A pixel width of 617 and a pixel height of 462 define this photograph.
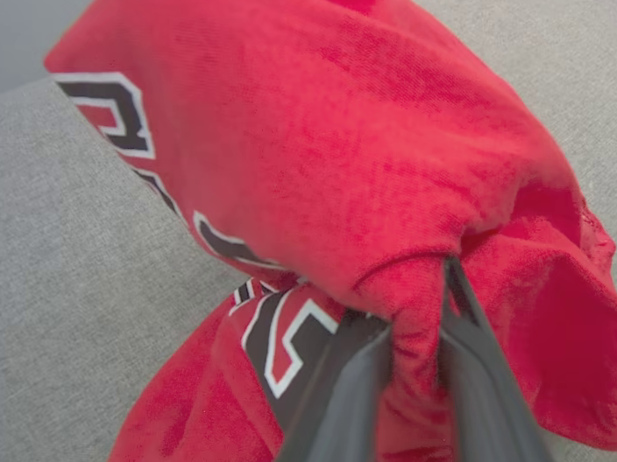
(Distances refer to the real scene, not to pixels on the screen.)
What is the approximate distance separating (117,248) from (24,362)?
0.062 meters

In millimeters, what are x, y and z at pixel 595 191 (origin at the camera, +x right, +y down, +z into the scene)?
(183, -26, 244)

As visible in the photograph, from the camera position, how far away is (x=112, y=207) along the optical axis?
0.250 m

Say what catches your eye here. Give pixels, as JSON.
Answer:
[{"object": "garment", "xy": [328, 108]}]

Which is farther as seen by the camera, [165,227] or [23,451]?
[165,227]

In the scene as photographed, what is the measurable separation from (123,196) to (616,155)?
1.028 ft

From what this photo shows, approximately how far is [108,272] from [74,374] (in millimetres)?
49

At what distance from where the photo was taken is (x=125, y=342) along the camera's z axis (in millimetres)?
204

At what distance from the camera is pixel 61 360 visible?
0.663ft

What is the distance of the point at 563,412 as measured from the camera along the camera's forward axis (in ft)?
0.430

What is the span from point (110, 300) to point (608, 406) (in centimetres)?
21.0

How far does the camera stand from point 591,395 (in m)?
0.122

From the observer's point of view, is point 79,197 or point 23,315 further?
point 79,197

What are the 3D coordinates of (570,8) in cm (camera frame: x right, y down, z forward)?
(26.2, -22.9, 38.8)

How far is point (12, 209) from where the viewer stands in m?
0.255

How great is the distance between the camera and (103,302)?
216 millimetres

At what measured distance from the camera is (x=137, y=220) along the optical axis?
0.798 feet

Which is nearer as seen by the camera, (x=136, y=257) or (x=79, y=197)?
(x=136, y=257)
